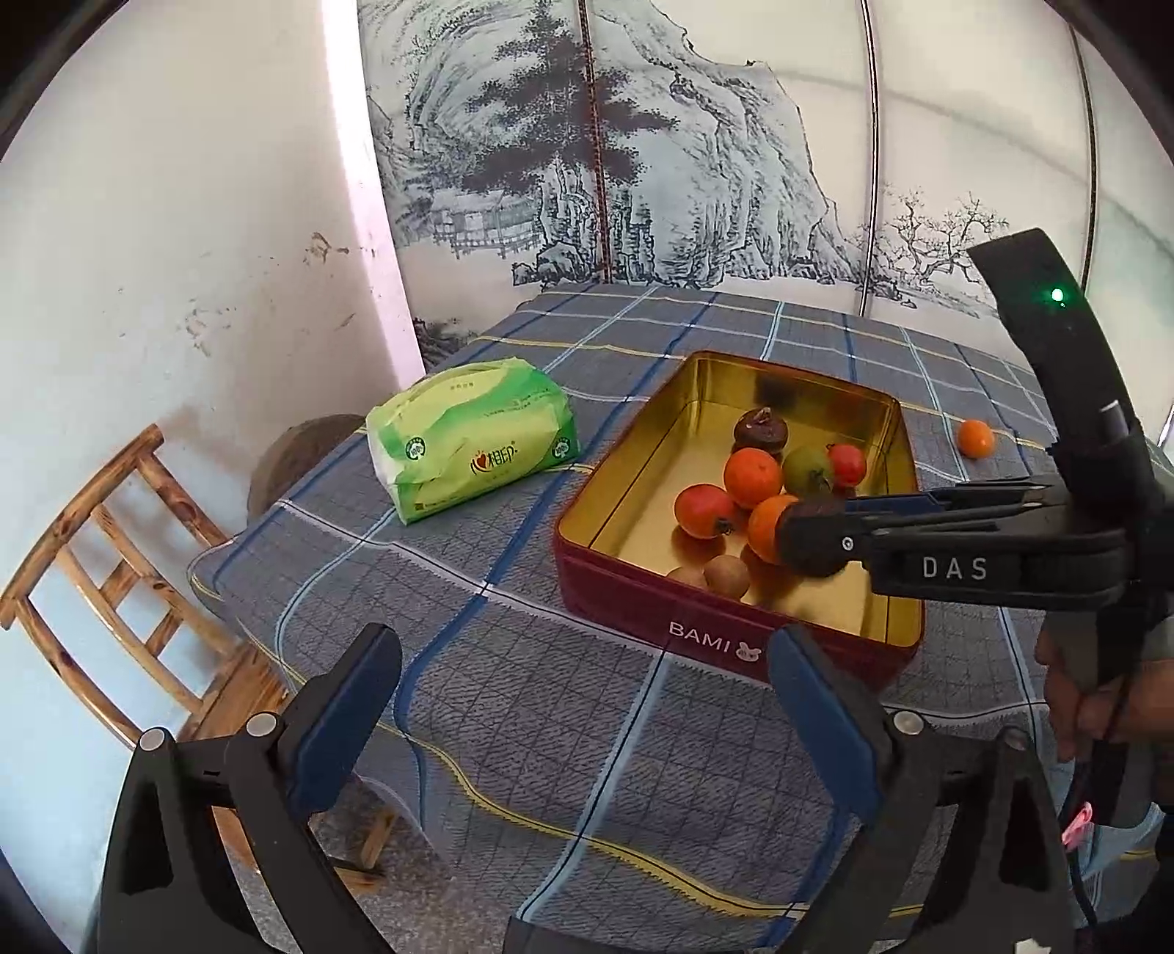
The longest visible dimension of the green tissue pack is 14.0 centimeters.
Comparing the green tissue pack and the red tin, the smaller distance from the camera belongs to the red tin.
